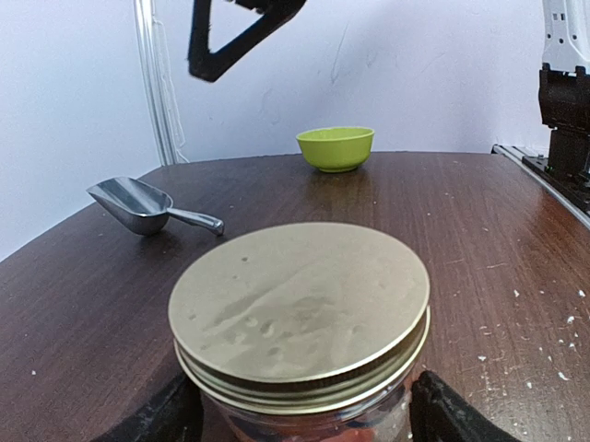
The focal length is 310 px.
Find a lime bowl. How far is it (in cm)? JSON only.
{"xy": [336, 147], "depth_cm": 39.6}
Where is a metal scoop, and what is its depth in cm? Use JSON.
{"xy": [138, 203], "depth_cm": 31.3}
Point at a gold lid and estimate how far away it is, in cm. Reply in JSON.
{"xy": [299, 298], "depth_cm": 8.0}
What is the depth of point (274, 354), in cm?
6.3
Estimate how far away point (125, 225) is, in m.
0.287
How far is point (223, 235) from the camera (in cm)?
28.3
